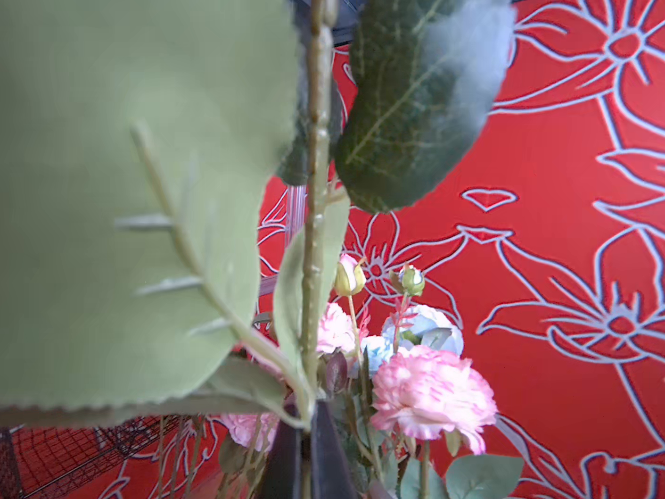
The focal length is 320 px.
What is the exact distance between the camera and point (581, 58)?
1.710ft

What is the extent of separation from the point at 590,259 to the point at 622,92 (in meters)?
0.237

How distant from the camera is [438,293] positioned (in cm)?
67.6

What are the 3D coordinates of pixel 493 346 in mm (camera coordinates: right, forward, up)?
(299, 635, -169)

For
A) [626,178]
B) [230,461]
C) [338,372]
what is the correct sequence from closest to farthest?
[338,372], [230,461], [626,178]

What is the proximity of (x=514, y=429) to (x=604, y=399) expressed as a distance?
15.1 centimetres

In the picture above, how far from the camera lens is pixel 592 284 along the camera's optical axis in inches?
21.61

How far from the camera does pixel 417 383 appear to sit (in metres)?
0.200

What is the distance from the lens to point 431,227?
668mm

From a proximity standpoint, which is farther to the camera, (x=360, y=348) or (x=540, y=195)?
(x=540, y=195)

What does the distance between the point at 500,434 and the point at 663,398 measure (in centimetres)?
24.2

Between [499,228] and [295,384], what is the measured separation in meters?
0.613

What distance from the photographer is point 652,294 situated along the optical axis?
51.4 centimetres

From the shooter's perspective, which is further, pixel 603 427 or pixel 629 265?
pixel 603 427

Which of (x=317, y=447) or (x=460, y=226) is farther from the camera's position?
(x=460, y=226)

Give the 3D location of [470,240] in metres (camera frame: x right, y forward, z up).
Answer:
(0.260, 0.633, 0.018)

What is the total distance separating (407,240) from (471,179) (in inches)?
6.42

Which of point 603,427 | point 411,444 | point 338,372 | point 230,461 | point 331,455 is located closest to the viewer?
point 331,455

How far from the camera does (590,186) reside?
1.754 ft

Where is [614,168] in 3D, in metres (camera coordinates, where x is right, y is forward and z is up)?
(0.423, 0.518, 0.116)

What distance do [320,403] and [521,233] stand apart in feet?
1.989

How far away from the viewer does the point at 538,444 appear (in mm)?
616

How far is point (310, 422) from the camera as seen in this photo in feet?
0.267
